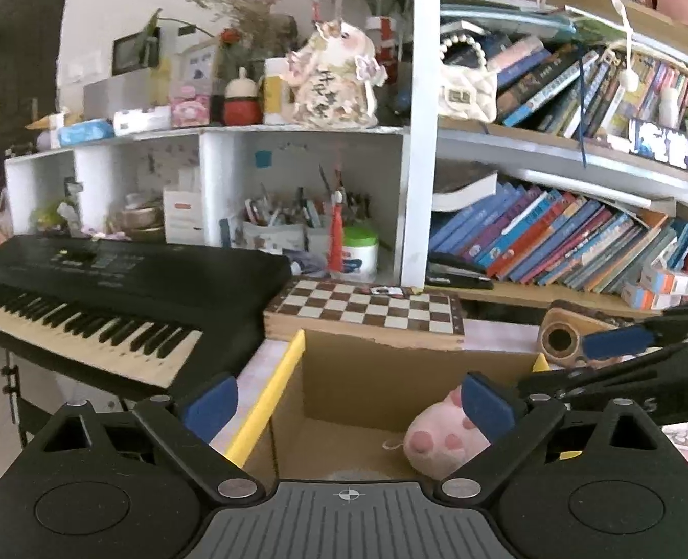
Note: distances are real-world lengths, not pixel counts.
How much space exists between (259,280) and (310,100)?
0.300m

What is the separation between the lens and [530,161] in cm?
70.1

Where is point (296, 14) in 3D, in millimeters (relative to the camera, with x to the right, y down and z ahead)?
(-107, -582, 686)

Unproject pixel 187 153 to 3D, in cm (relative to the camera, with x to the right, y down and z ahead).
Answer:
(-42.2, -34.1, 93.1)

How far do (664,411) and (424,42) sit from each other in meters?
0.564

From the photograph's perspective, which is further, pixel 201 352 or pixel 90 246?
pixel 90 246

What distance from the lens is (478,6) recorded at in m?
0.461

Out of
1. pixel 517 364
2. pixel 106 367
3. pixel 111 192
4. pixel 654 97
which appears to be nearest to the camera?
pixel 517 364

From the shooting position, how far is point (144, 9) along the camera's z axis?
0.783 m

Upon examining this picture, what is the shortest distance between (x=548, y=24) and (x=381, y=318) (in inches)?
21.34

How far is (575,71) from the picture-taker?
1.593 feet

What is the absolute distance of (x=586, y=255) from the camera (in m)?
0.639

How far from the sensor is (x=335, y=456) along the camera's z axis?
0.354 meters

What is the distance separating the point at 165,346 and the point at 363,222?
478 millimetres

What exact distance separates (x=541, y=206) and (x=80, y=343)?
81.6 cm

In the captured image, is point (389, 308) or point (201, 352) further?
point (389, 308)

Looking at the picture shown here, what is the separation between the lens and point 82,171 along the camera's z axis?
75.9 cm

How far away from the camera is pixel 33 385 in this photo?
1.188 metres

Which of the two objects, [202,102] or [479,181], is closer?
[479,181]

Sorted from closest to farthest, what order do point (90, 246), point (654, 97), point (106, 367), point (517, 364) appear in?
point (517, 364)
point (106, 367)
point (654, 97)
point (90, 246)

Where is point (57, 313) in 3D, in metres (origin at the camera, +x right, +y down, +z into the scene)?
(-0.513, 0.060, 0.540)

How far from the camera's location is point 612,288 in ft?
2.116

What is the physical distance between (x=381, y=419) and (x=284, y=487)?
0.342 metres
